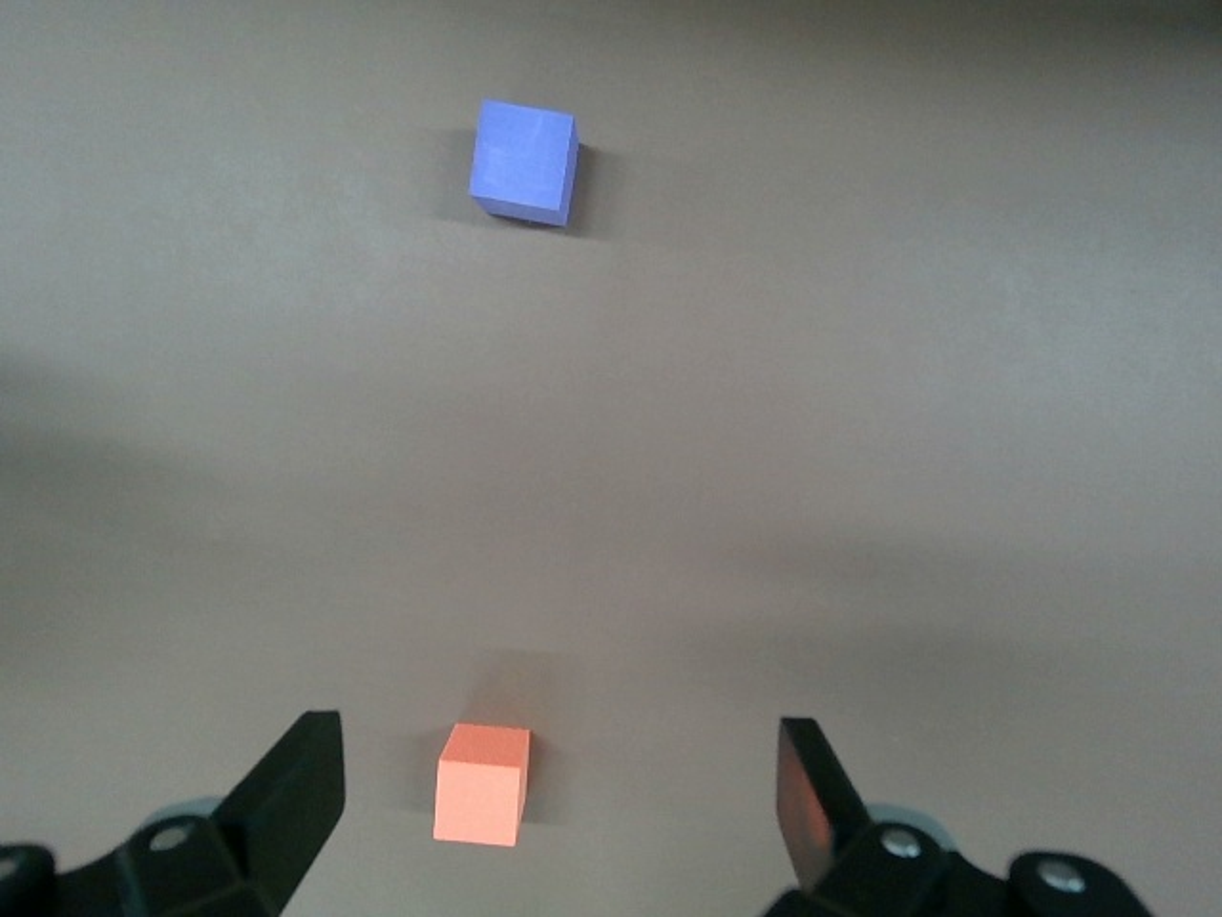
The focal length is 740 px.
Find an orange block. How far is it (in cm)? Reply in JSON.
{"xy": [480, 786], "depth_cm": 53.6}
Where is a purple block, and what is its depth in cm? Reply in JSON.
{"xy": [524, 163], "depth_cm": 46.9}
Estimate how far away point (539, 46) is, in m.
0.52
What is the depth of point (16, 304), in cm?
54.4
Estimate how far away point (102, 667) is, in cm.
58.5
